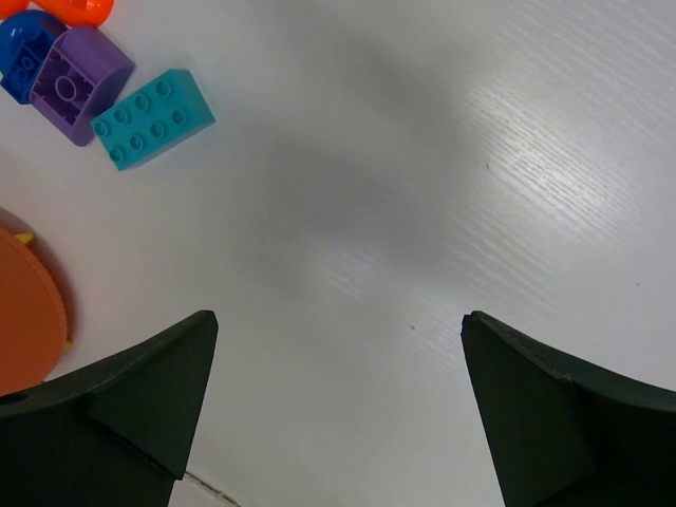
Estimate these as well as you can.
If this picture were projected onto a translucent screen, which side would the purple brick at [86, 71] be on for someone watching from behind it: right or left?
Right
If this photo were flipped top to bottom, which half would the teal brick at [167, 111] appear in, left or right?
Left
